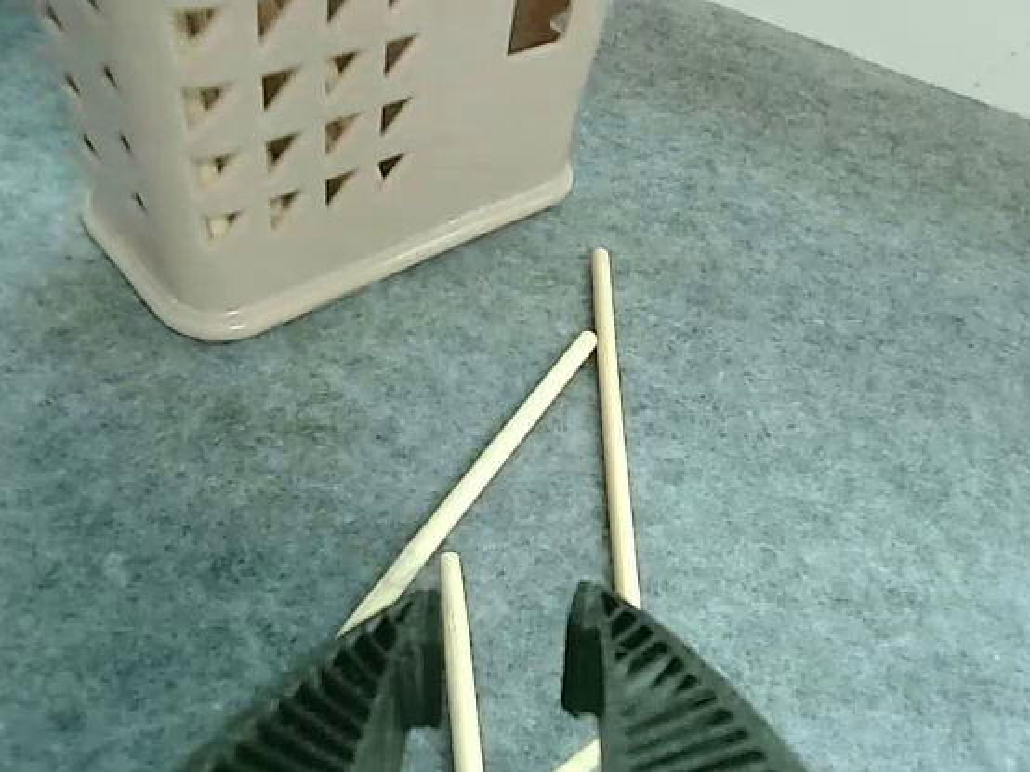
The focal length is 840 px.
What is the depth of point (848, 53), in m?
0.414
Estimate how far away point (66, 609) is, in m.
0.181
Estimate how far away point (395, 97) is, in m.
0.219
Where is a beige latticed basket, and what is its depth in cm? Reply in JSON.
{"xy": [322, 149], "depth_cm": 21.5}
